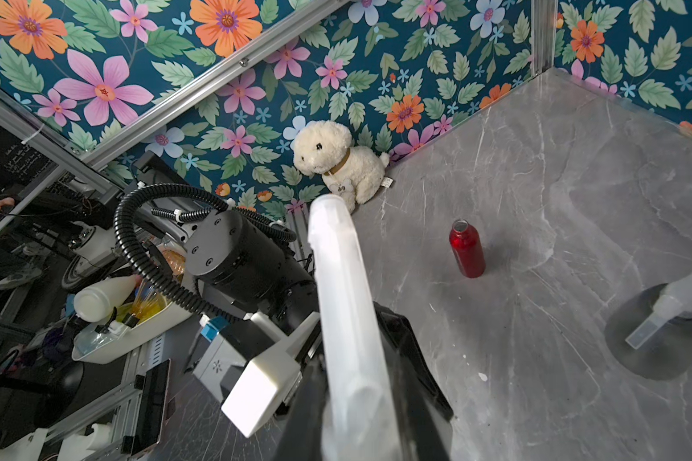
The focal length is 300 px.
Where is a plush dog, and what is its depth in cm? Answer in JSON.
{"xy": [351, 169], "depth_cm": 71.1}
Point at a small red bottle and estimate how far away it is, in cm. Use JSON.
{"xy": [464, 239], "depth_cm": 47.7}
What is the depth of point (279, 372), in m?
0.168
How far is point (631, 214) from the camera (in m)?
0.495
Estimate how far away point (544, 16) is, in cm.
68.4
